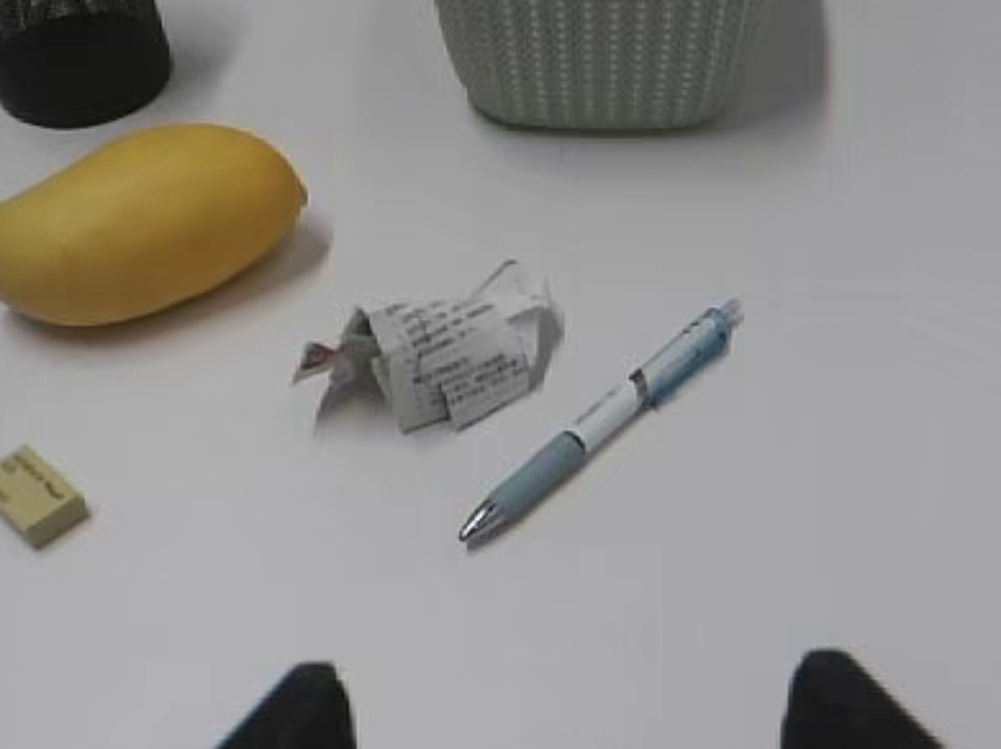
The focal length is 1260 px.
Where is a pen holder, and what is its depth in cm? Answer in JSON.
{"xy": [57, 1], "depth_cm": 50.5}
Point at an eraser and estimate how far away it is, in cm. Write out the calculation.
Position in the image: (19, 486)
Edge pixels: (7, 520), (54, 473)
Span in the image = √((54 - 7)² + (520 - 473)²) = 66 px
Real span ≈ 2.1 cm
Depth = focal length · real span / span in the image = 1260 · 2.1 / 66 = 40.1 cm
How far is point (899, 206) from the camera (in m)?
0.506
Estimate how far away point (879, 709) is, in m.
0.105
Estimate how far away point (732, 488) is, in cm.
42.0
